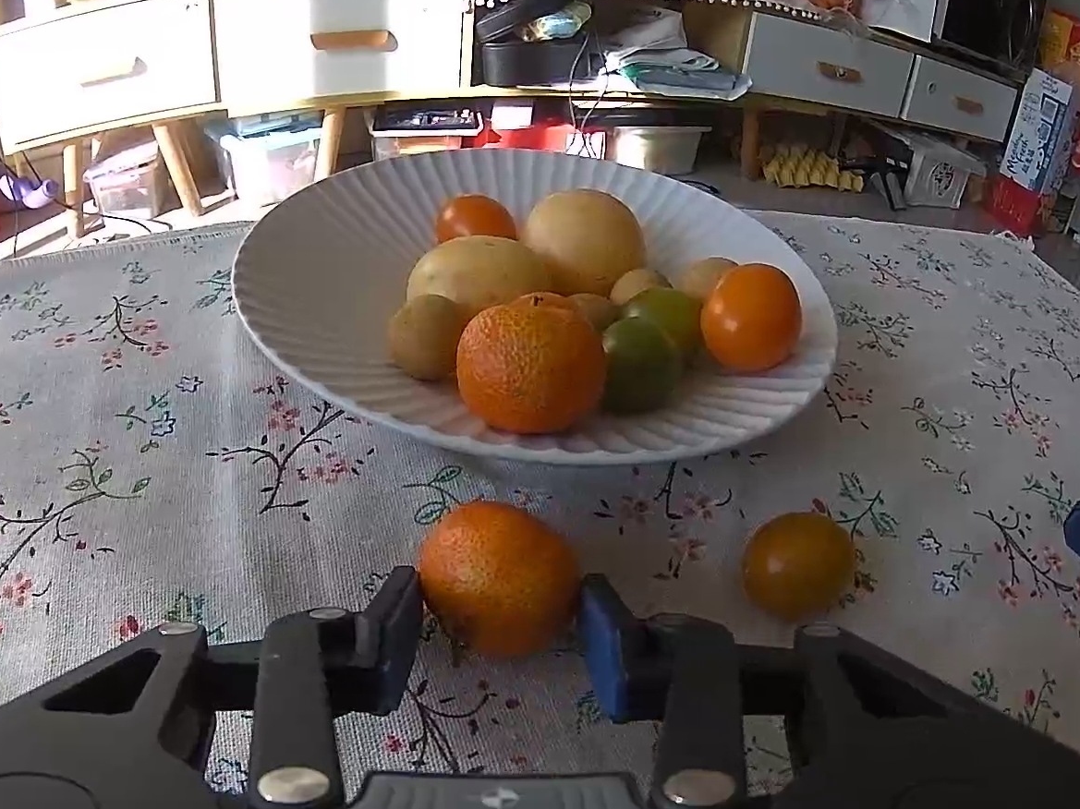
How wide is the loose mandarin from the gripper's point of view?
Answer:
3.6 centimetres
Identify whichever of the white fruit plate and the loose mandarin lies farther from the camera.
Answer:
the white fruit plate
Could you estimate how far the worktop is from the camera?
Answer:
19.6 centimetres
